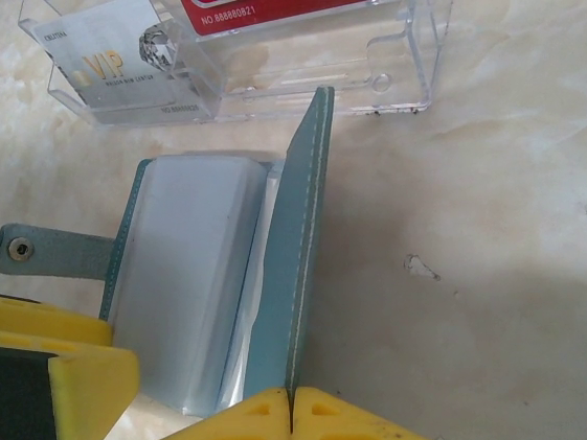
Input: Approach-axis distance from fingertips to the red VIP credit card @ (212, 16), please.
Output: About 11.7cm along the axis.
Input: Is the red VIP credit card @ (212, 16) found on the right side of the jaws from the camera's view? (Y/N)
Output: N.
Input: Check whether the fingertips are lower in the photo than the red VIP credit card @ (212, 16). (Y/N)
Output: Y.
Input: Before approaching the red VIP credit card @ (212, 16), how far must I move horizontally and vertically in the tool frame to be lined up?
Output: It's 3.1cm left and 8.7cm up.
